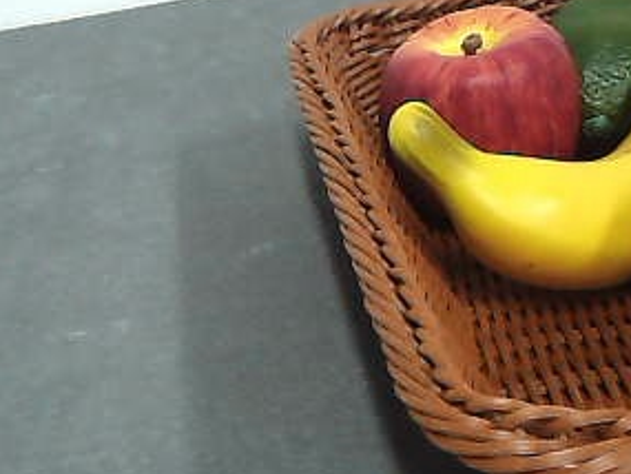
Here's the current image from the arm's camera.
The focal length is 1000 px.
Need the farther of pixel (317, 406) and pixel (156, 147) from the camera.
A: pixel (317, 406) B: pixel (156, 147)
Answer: B
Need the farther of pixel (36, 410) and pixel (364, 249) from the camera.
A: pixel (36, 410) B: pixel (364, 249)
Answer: A
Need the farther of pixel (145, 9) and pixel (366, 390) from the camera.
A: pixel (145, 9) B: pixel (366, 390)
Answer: A
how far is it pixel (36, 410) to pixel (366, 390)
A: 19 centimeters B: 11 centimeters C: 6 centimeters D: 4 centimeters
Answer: B
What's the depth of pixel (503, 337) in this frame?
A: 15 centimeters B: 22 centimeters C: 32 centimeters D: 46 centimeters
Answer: C
